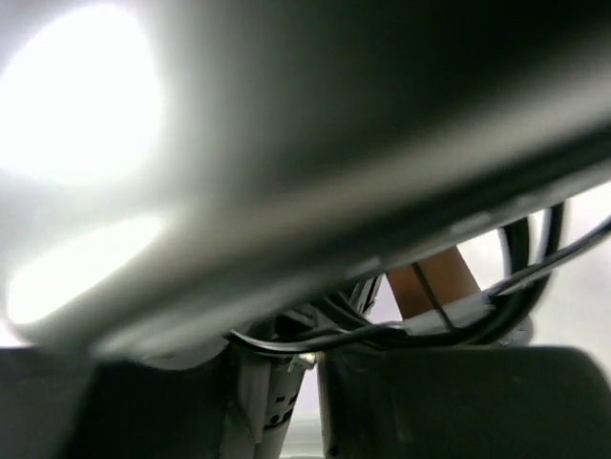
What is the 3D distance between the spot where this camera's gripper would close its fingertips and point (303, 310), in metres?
0.032

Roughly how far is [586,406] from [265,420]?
0.676 feet

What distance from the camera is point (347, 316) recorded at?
98 millimetres

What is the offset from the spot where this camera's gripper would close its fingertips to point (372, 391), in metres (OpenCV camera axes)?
(0.013, 0.000, -0.104)

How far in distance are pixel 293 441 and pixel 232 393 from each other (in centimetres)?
40.1

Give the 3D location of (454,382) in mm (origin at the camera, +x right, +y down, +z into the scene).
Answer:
(12, 13, 31)

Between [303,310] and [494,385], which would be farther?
[303,310]

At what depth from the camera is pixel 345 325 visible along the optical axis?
0.093 meters

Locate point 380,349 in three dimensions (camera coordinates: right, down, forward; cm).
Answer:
(1.5, 2.4, 7.6)

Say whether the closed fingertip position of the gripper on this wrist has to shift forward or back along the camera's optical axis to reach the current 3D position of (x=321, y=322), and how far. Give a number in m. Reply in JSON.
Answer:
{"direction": "forward", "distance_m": 0.028}

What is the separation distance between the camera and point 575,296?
9.76 inches

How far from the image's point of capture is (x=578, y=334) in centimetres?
25.0

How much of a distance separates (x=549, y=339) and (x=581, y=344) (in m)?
0.040

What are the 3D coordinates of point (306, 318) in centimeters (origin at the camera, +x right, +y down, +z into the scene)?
(0.0, 4.1, 17.7)

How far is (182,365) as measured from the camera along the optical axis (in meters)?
0.063

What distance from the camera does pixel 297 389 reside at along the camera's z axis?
0.219m

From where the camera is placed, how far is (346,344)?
7.9 centimetres

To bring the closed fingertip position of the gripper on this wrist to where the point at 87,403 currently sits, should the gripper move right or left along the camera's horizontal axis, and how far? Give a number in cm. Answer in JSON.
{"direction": "left", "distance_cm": 1.6}

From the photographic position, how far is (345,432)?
0.066 m

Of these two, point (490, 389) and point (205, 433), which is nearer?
point (490, 389)

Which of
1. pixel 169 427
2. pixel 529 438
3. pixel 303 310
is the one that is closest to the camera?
pixel 529 438

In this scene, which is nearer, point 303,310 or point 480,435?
point 480,435

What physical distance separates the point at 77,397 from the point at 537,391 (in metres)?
0.040

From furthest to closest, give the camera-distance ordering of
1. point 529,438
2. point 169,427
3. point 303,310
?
point 303,310 > point 169,427 > point 529,438

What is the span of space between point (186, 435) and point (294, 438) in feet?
1.384

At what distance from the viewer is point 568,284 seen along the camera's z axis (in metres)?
0.254
